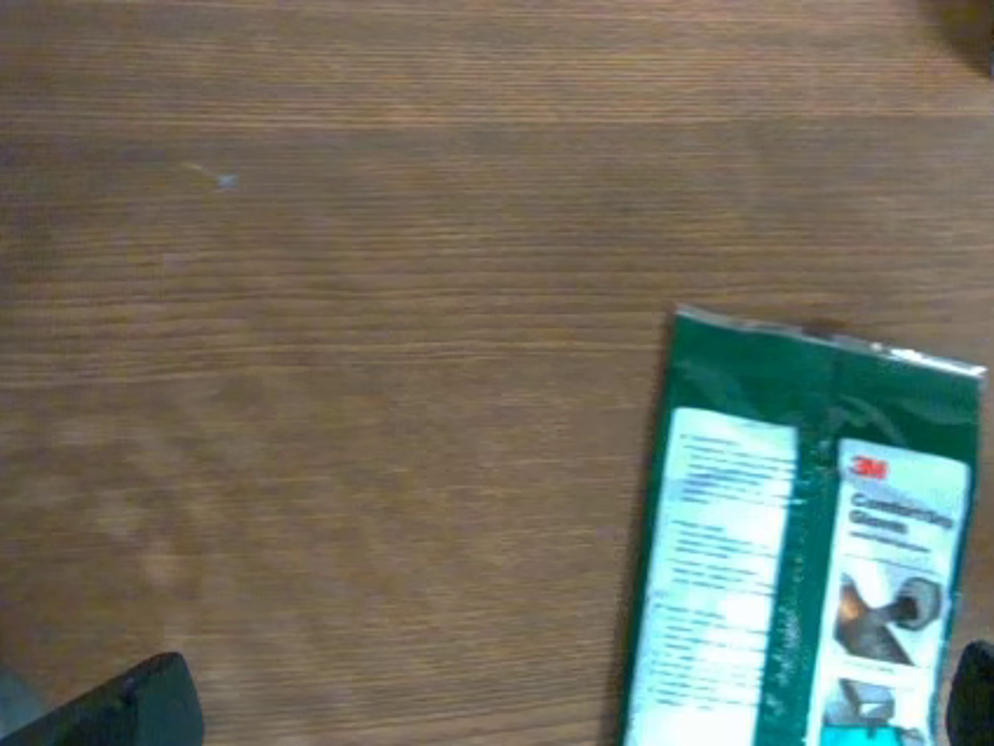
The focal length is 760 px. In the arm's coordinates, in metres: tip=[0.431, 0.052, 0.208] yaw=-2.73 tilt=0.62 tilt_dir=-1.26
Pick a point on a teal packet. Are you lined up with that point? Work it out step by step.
Teal packet: pixel (814, 472)
Going straight down, the gripper lands at: (538, 593)
Error right in the image ≈ 0.113 m
Error up in the image ≈ 0.049 m
Image right, in the arm's axes = (cos(yaw), sin(yaw)) = (cos(-2.73), sin(-2.73)) = (-0.916, -0.400)
Image up, in the arm's axes = (-sin(yaw), cos(yaw)) = (0.400, -0.916)
Move = error right × image right + error up × image up = 0.113 × (-0.916, -0.400) + 0.049 × (0.400, -0.916) = (-0.084, -0.090) m
Goal = tip + move = (0.431, 0.052) + (-0.084, -0.090) = (0.347, -0.038) m
Distance to move = √((-0.084)² + (-0.090)²) = 0.123 m
Lined up (within 0.02 m)? 0.123 ≥ 0.02, so no
